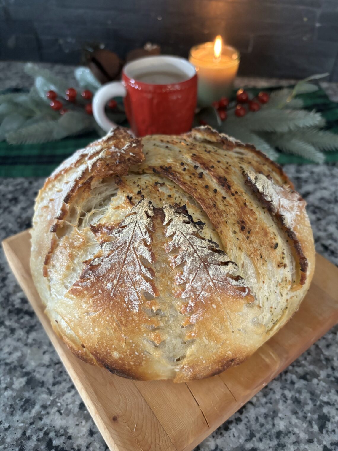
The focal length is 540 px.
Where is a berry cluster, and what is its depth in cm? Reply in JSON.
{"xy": [73, 100], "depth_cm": 81.0}
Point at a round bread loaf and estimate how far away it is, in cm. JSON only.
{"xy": [170, 253], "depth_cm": 49.9}
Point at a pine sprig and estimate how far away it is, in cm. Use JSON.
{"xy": [277, 120], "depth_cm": 76.1}
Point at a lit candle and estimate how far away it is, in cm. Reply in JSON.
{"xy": [214, 69], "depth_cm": 80.6}
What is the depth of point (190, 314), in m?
0.49
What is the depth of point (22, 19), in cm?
91.4
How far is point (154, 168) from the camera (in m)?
0.54
